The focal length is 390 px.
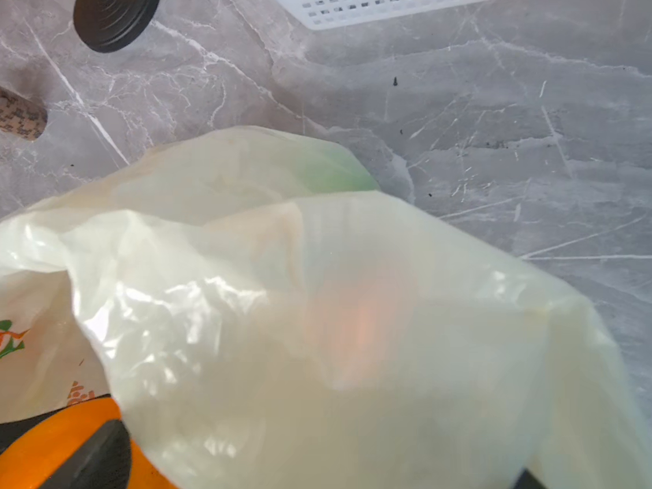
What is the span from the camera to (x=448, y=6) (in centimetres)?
29.3

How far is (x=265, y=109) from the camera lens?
1.097 feet

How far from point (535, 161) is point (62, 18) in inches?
21.19

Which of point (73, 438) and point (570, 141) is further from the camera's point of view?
point (570, 141)

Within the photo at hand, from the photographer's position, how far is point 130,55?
39.3 cm

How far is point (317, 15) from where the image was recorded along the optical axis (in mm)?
295

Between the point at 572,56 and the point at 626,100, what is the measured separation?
0.043 m

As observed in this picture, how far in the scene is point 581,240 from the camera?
25.6cm

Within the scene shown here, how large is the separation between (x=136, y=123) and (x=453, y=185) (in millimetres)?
307

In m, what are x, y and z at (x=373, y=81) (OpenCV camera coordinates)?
(0.037, -0.124, 0.311)

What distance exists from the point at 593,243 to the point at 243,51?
12.21 inches

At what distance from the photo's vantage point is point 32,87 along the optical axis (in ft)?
1.414

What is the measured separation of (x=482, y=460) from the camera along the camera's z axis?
8.0 centimetres

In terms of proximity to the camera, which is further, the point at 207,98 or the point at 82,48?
the point at 82,48

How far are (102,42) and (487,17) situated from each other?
1.251ft

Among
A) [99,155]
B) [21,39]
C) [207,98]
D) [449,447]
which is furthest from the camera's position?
[21,39]

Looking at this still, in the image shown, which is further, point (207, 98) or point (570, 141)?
point (207, 98)

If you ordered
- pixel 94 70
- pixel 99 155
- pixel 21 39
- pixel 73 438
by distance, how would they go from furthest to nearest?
pixel 21 39 → pixel 94 70 → pixel 99 155 → pixel 73 438

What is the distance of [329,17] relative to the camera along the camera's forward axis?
29.9cm

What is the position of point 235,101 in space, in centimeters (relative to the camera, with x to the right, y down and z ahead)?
(-8.5, -12.4, 34.5)

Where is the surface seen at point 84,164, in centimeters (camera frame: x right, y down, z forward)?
(-25.7, -7.9, 38.5)

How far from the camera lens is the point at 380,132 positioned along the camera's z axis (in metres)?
0.302

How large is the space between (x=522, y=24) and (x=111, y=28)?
0.394 meters
